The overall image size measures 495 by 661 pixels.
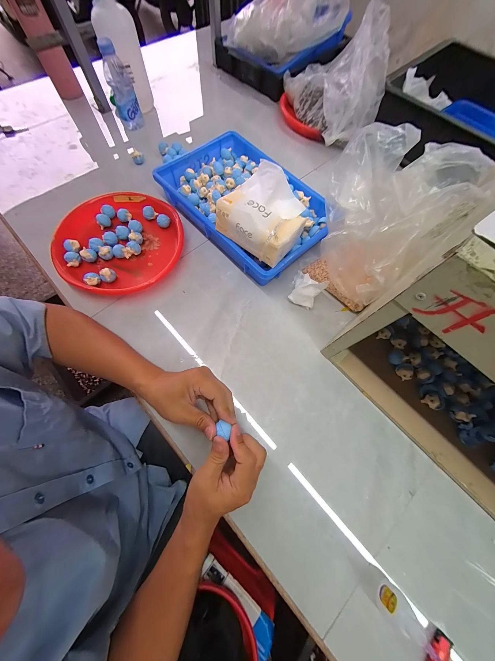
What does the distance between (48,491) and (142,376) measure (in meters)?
0.15

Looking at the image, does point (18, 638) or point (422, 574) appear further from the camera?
point (422, 574)

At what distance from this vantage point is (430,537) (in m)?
0.33

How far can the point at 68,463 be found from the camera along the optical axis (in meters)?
0.29

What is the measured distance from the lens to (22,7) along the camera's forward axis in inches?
18.31

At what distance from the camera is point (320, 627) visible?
29.0cm

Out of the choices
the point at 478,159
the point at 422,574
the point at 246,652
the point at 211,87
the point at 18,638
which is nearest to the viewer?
the point at 18,638

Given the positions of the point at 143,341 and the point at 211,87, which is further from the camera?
the point at 211,87

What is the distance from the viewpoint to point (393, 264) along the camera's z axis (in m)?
0.35

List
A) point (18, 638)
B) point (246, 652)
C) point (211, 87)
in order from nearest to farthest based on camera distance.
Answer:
1. point (18, 638)
2. point (246, 652)
3. point (211, 87)

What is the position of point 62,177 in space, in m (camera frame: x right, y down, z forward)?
(-0.440, -0.363, 0.527)

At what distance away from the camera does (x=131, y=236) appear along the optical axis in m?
0.46

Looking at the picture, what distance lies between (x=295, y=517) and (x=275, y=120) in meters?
0.91

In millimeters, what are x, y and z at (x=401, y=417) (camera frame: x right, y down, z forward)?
(265, 150, 380)

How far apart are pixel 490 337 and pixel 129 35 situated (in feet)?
2.83

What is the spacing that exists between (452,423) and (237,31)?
1115mm

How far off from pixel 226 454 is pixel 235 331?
0.712 feet

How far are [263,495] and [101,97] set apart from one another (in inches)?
39.40

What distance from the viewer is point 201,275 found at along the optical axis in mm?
467

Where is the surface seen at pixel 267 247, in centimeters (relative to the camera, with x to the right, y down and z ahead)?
(3.3, -14.0, 37.6)

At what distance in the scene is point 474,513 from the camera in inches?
13.38

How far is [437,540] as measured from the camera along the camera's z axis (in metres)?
0.33

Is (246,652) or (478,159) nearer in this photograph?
(478,159)
